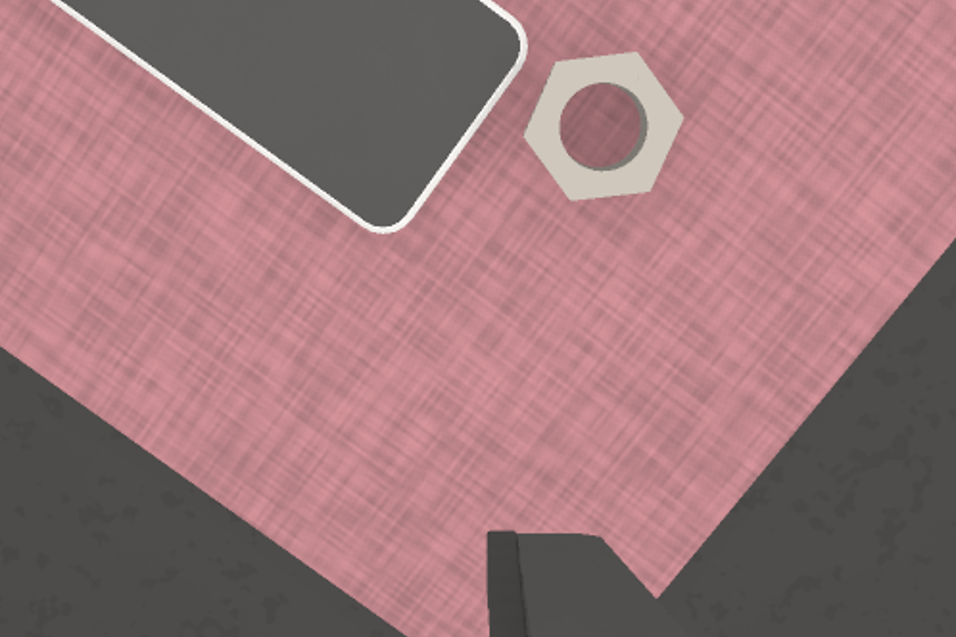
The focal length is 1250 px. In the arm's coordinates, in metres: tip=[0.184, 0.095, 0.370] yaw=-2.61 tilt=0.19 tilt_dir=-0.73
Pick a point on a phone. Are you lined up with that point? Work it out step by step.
Phone: pixel (265, 10)
Going straight down, the gripper lands at: (425, 222)
Error right in the image ≈ -0.045 m
Error up in the image ≈ 0.062 m
Image right, in the arm's axes = (cos(yaw), sin(yaw)) = (cos(-2.61), sin(-2.61)) = (-0.862, -0.507)
Image up, in the arm's axes = (-sin(yaw), cos(yaw)) = (0.507, -0.862)
Move = error right × image right + error up × image up = -0.045 × (-0.862, -0.507) + 0.062 × (0.507, -0.862) = (0.070, -0.031) m
New position = tip + move = (0.184, 0.095) + (0.070, -0.031) = (0.254, 0.064) m
Distance to move = √(0.070² + (-0.031)²) = 0.077 m
Lined up (within 0.02 m)? 0.077 ≥ 0.02, so no
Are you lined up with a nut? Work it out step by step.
Nut: pixel (642, 154)
Going straight down, the gripper lands at: (425, 222)
Error right in the image ≈ 0.062 m
Error up in the image ≈ 0.020 m
Image right, in the arm's axes = (cos(yaw), sin(yaw)) = (cos(-2.61), sin(-2.61)) = (-0.862, -0.507)
Image up, in the arm's axes = (-sin(yaw), cos(yaw)) = (0.507, -0.862)
Move = error right × image right + error up × image up = 0.062 × (-0.862, -0.507) + 0.020 × (0.507, -0.862) = (-0.043, -0.049) m
New position = tip + move = (0.184, 0.095) + (-0.043, -0.049) = (0.141, 0.046) m
Distance to move = √((-0.043)² + (-0.049)²) = 0.065 m
Lined up (within 0.02 m)? 0.065 ≥ 0.02, so no
